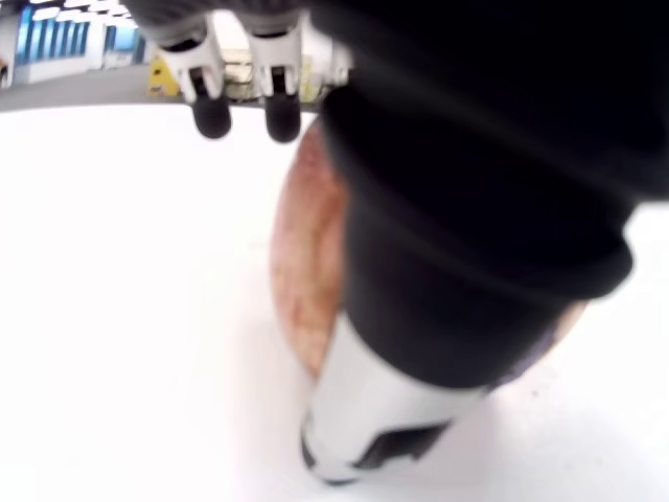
Prompt: What's the range from the camera to the point at (312, 310)? Roughly is fine.
Response: Around 9 cm.

Prompt: Estimate how far from the lens the point at (307, 230) is. Roughly is fine.
Response: Around 9 cm.

Prompt: Tell me the distance from the viewpoint to the apple near (315, 271). Roughly is fine.
Response: Around 9 cm.

